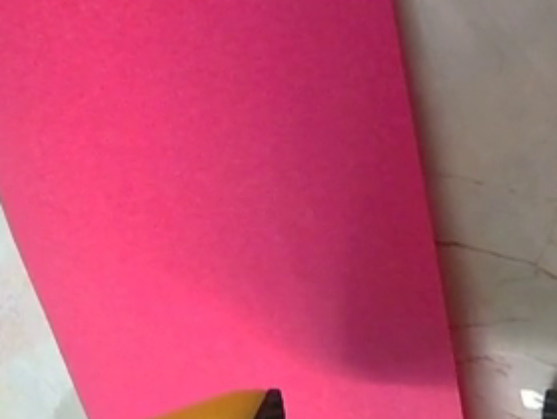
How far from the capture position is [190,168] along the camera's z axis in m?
0.111

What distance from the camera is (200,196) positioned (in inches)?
4.46

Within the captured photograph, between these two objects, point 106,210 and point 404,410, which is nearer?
point 404,410

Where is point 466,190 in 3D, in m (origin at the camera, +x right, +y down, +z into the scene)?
(0.020, -0.002, 0.082)

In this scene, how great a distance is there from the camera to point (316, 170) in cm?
9.5

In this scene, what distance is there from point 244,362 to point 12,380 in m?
0.102

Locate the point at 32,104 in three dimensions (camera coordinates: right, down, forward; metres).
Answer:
(-0.038, -0.017, 0.130)

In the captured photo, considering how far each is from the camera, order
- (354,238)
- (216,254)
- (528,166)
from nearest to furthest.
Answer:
(528,166) → (354,238) → (216,254)

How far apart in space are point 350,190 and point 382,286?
1.3cm

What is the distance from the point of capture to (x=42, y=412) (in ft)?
0.680

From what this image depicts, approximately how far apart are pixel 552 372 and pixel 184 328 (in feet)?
0.216

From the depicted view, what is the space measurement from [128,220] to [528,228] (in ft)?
0.229

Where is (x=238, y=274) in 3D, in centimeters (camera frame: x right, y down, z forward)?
(-0.5, 0.9, 11.7)

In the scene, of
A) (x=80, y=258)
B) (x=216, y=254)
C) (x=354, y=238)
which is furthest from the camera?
(x=80, y=258)

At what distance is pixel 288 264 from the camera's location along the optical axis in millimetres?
108

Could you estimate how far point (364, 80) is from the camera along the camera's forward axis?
0.083m

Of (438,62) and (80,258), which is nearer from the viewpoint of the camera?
(438,62)

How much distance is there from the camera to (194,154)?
10.9 cm

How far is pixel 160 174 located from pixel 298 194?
2.6 centimetres

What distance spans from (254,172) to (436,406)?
0.038 m

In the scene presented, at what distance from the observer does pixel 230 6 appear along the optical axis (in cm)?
9.1

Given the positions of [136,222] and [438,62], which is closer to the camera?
[438,62]

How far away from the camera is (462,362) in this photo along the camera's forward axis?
0.097 meters
